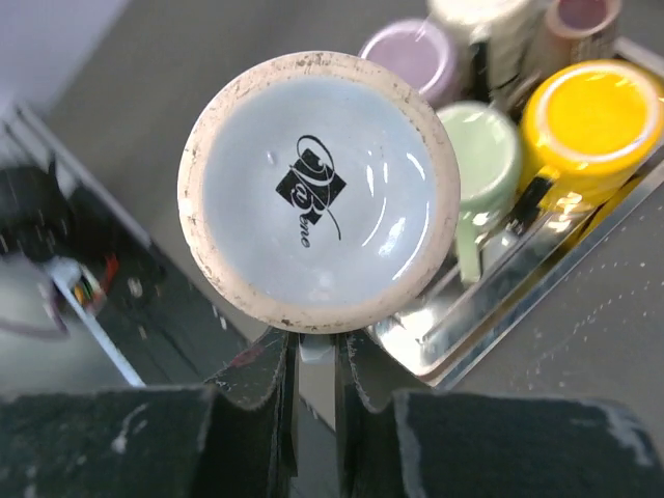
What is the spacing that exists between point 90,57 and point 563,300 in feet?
2.219

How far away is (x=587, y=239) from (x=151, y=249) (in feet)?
1.435

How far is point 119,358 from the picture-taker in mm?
452

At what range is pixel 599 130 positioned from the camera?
264 mm

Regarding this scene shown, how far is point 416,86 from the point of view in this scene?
310 millimetres

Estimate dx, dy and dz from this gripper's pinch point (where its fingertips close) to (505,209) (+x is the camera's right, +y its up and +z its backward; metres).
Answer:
(0.135, 0.053, -0.157)

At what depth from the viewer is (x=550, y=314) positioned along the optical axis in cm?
32.8

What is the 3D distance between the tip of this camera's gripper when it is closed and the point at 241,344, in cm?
28.5

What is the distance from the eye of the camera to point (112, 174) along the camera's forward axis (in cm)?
52.0

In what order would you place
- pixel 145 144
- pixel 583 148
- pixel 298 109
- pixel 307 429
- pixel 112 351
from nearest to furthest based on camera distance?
pixel 307 429 → pixel 298 109 → pixel 583 148 → pixel 112 351 → pixel 145 144

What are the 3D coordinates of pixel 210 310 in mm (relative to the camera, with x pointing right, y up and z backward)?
(-129, -62, -429)

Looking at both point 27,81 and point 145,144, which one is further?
point 27,81

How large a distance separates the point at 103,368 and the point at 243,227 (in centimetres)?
45.8

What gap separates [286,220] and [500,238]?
299 mm

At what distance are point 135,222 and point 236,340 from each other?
20.4 cm

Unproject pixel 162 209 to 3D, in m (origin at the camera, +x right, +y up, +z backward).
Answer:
(-0.201, 0.051, -0.480)

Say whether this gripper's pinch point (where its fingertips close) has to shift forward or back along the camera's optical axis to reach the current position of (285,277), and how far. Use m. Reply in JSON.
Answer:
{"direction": "back", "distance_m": 0.053}

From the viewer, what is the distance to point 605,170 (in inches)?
10.23

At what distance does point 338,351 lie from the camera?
0.096 metres

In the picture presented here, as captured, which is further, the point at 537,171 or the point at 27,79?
the point at 27,79

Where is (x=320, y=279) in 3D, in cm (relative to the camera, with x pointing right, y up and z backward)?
(-0.3, -0.6, -9.7)

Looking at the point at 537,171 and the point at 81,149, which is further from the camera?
the point at 81,149

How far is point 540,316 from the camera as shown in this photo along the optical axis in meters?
0.330

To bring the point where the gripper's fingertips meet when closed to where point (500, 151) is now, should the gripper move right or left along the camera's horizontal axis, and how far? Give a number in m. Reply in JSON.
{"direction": "right", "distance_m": 0.119}

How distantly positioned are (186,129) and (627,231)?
1.534ft

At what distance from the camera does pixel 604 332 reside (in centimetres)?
31.3

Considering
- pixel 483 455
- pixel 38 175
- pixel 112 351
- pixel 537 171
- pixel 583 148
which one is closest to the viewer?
pixel 483 455
